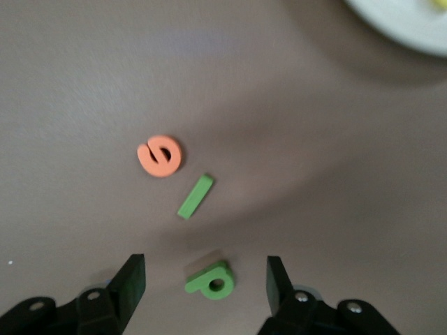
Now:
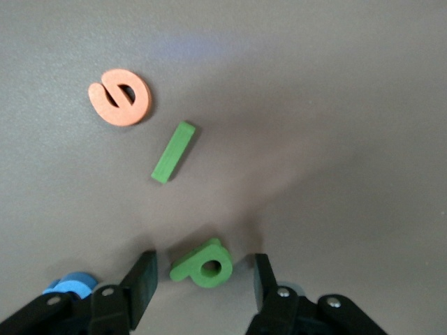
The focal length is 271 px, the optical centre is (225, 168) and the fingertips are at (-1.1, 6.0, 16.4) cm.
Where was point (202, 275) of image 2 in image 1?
[209, 289]
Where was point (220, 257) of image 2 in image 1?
[224, 276]
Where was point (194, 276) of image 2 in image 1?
[203, 290]
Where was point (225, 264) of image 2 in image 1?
[228, 282]
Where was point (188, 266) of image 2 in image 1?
[199, 281]
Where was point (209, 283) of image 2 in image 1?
[214, 296]
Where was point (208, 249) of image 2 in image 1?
[216, 270]
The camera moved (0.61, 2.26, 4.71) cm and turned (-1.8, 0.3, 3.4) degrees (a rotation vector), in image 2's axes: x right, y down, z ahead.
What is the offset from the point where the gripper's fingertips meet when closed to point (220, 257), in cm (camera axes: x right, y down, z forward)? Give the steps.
Same point in image 1: (224, 276)
Lens distortion: small
Without the rotation = (224, 276) rotated by (1.8, -0.3, -3.4) degrees = (229, 266)
Parallax in x = 229 − 220 = 9 px, too small to triangulate
Depth ≈ 14.7 cm
Right of the camera = (x − centre x) × depth / focal length = (220 − 225) × 14.7 / 271 = -0.3 cm
Down from the camera = (y − centre y) × depth / focal length = (257 − 168) × 14.7 / 271 = 4.8 cm
Offset = (right, down, depth) − fingertips = (-0.3, 4.8, 14.7) − (-1.1, 6.0, 16.4) = (0.8, -1.2, -1.7) cm
If I closed now, would that point be between the fingertips? maybe
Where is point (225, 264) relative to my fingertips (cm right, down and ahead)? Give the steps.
Same point in image 1: (228, 282)
Lens distortion: small
Without the rotation = (228, 282) rotated by (1.8, -0.3, -3.4) degrees = (233, 272)
Parallax in x = 233 − 225 = 8 px, too small to triangulate
Depth ≈ 14.8 cm
Right of the camera = (x − centre x) × depth / focal length = (225 − 225) × 14.8 / 271 = 0.0 cm
Down from the camera = (y − centre y) × depth / focal length = (264 − 168) × 14.8 / 271 = 5.2 cm
Offset = (right, down, depth) − fingertips = (0.0, 5.2, 14.8) − (-1.1, 6.0, 16.4) = (1.1, -0.8, -1.6) cm
If I closed now, would that point be between the fingertips? yes
